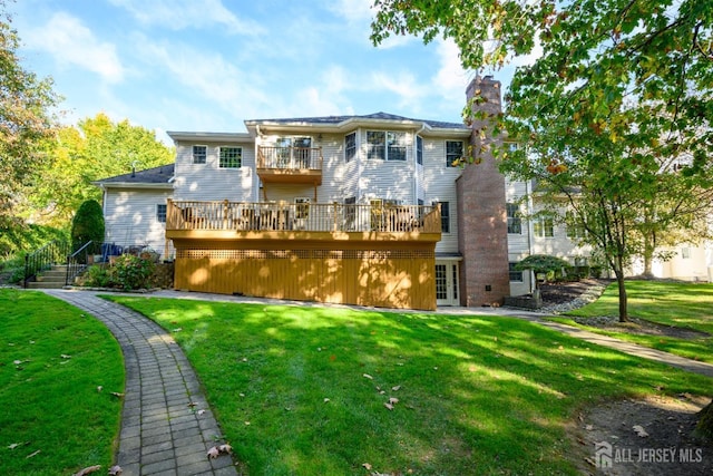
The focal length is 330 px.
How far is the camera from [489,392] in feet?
15.2

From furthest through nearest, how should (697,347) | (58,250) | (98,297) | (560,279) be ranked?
(560,279) → (58,250) → (98,297) → (697,347)

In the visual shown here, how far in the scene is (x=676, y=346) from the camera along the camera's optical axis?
27.2 ft

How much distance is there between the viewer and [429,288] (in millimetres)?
13336

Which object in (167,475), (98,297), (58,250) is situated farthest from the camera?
(58,250)

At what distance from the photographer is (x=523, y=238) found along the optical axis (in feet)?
57.3

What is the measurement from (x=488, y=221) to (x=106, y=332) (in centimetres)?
1536

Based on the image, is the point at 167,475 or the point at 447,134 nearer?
the point at 167,475

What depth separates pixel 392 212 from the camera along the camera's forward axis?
13312mm

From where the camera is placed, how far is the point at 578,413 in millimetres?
4355

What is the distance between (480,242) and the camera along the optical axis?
16094 mm

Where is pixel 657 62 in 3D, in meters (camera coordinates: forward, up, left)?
(4.25, 2.28, -3.93)

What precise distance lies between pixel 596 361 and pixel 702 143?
4317 millimetres

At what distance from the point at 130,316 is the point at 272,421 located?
622cm

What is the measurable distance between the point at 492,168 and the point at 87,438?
1704 cm

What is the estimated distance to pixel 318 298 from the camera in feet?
42.3

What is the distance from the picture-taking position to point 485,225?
16.2m

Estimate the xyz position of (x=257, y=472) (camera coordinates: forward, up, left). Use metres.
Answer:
(2.79, -2.00, 0.84)

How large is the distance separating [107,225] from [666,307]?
27255 mm

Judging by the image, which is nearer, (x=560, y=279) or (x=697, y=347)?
(x=697, y=347)

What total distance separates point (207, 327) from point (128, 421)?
360 cm

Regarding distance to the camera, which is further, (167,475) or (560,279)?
(560,279)

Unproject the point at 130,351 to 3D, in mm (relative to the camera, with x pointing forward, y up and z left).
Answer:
(5586, -1948, 3867)
